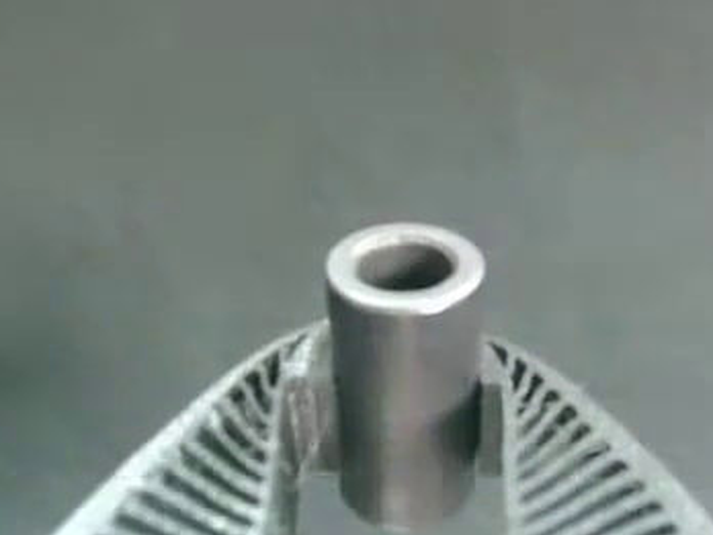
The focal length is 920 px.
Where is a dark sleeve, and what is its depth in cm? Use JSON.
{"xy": [402, 380], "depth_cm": 11.3}
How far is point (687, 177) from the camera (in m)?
0.295
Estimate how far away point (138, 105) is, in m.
0.263
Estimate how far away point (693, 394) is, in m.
0.259
